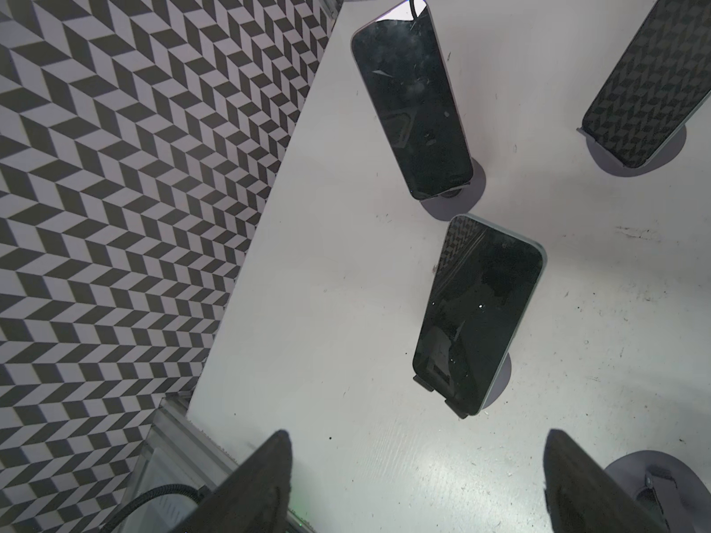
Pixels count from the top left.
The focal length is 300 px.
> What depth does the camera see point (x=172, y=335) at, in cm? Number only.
53.5
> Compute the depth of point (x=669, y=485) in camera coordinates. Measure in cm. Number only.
19.9
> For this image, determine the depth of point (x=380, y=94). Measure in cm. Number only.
27.0
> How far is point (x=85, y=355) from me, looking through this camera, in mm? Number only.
458
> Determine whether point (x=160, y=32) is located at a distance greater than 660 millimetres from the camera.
Nope
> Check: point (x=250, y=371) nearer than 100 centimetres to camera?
Yep
